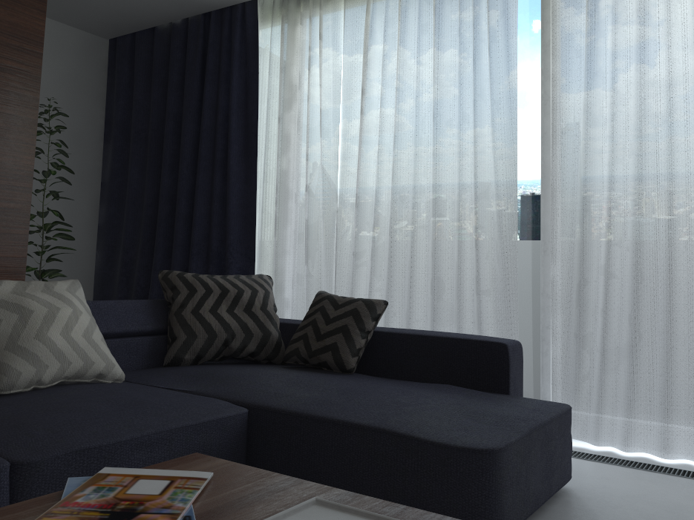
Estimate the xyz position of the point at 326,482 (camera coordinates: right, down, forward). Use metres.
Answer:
(-0.06, 0.69, 2.11)

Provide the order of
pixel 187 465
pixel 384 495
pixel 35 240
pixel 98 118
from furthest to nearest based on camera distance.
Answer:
pixel 98 118
pixel 35 240
pixel 384 495
pixel 187 465

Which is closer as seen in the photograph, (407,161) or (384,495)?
(384,495)

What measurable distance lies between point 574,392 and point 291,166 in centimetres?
215

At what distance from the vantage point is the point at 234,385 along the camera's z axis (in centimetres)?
250

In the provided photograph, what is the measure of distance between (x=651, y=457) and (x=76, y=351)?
7.96 feet

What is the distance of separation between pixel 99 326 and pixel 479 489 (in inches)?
68.6

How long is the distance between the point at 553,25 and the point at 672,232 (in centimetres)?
116

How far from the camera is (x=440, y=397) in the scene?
2400mm

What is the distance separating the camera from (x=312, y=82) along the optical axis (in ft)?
13.2

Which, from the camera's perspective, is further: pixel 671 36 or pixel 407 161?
pixel 407 161

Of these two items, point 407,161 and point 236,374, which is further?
point 407,161

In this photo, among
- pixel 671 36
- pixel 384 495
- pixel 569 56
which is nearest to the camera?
pixel 384 495

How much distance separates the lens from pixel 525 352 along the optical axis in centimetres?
340

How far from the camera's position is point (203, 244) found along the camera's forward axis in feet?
14.6

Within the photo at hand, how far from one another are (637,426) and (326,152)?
223cm

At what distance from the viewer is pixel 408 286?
365cm

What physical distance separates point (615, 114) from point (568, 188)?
40 cm

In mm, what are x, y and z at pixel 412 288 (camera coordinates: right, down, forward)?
(358, 152, 3625)

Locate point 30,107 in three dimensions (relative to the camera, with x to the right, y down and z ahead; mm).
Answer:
(-1726, -833, 3506)

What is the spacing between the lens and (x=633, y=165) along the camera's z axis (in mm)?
2973

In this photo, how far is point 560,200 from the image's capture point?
3153 millimetres

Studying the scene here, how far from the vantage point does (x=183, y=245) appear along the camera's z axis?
4.54 m
